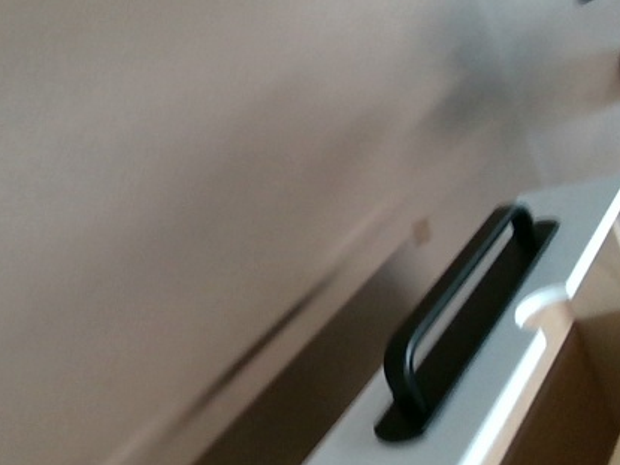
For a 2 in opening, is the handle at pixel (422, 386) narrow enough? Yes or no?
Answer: yes
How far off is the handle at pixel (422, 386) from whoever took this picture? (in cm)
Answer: It's about 28.8 cm away.
